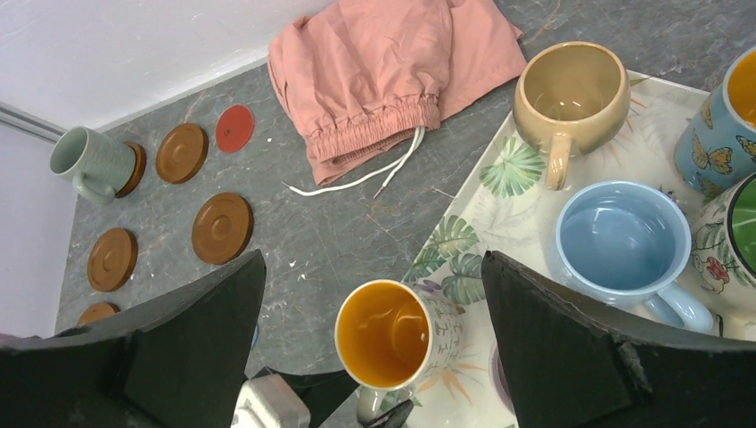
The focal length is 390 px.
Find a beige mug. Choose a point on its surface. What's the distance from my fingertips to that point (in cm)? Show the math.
Where the fingertips would meet: pixel (372, 258), depth ≈ 15.0 cm
Beige mug: pixel (573, 84), depth ≈ 39.3 cm
Ahead = object depth - fingertip depth = 39.3 - 15.0 = 24.3 cm
Right of the fingertips ≈ 20.4 cm
Down from the fingertips ≈ -15.1 cm
Total distance = √(ahead² + right² + down²) = √(24.3² + 20.4² + (-15.1)²) = 35.1 cm
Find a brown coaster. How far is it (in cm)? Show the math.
Position in the image: (224, 220)
Edges: (209, 262), (236, 194)
Size in the image = √((236 - 209)² + (262 - 194)²) = 73 px
Physical size ≈ 10.7 cm
Distance = focal length · physical size / size in the image = 390 · 10.7 / 73 = 57.2 cm
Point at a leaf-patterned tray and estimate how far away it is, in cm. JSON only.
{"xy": [499, 218], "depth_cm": 41.8}
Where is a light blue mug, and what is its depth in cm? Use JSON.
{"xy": [618, 251], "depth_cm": 36.2}
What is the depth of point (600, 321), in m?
0.079
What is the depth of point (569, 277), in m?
0.312
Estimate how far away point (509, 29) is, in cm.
45.4
